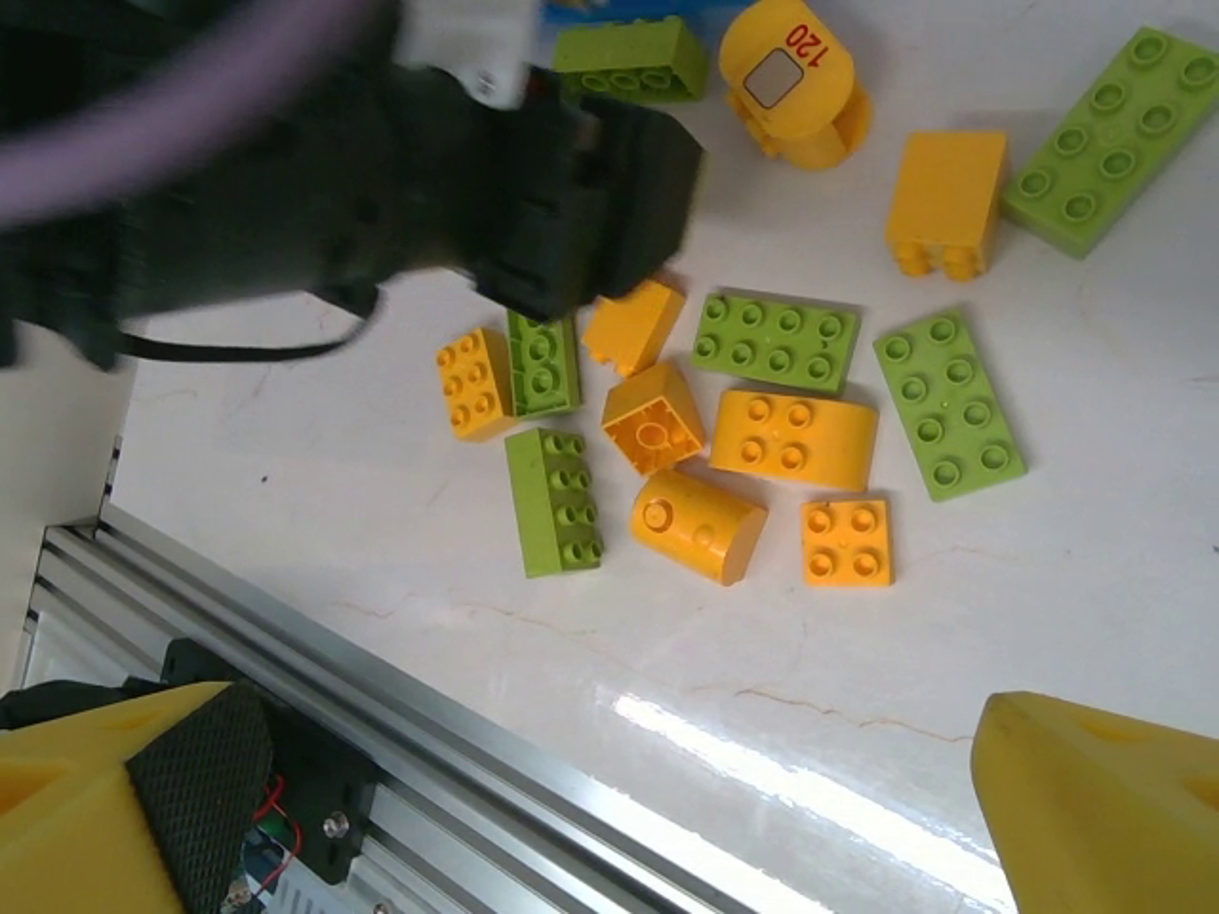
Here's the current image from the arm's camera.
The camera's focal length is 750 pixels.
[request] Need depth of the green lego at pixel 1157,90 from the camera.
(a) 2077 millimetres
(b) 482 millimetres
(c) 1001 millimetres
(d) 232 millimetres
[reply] d
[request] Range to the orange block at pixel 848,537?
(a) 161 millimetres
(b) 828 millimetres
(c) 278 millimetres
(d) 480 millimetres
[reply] c
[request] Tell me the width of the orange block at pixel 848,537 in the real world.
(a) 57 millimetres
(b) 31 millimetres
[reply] b
